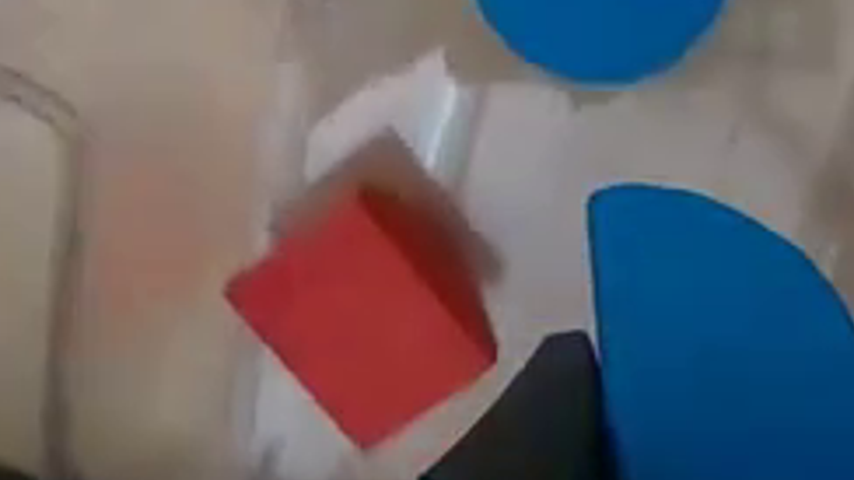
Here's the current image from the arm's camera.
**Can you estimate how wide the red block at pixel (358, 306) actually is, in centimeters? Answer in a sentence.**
To fit around the red block at pixel (358, 306), the fingers should spread 3.6 cm.

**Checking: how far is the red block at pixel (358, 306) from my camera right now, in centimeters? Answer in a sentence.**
The red block at pixel (358, 306) has a depth from the camera of 18.4 cm.

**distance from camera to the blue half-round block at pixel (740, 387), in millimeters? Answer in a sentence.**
From the viewpoint of this photo, the blue half-round block at pixel (740, 387) is 85 mm away.

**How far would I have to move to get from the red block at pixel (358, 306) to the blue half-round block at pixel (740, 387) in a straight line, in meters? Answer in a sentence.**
The red block at pixel (358, 306) and the blue half-round block at pixel (740, 387) are 0.110 m apart.

